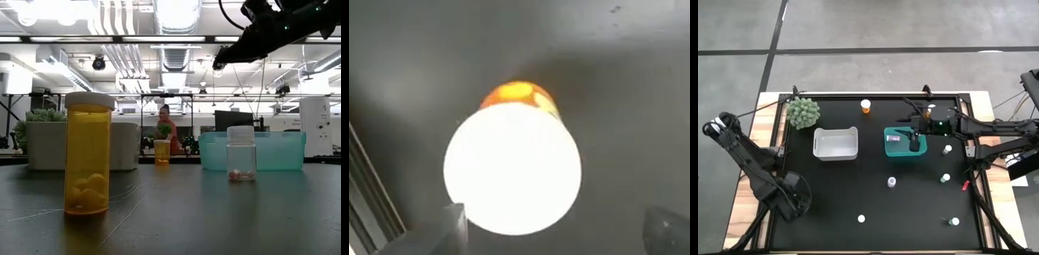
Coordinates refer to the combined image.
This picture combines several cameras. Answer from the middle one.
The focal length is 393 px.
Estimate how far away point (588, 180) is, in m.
0.208
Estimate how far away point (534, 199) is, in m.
0.134
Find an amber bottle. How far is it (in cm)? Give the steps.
Location: (513, 167)
Endpoints: (469, 117), (565, 213)
Size in the image = √((565 − 469)² + (213 − 117)²) = 136 px
Real size ≈ 4.6 cm
Distance = focal length × real size / size in the image = 393 × 4.6 / 136 = 13.3 cm
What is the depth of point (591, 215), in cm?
21.7
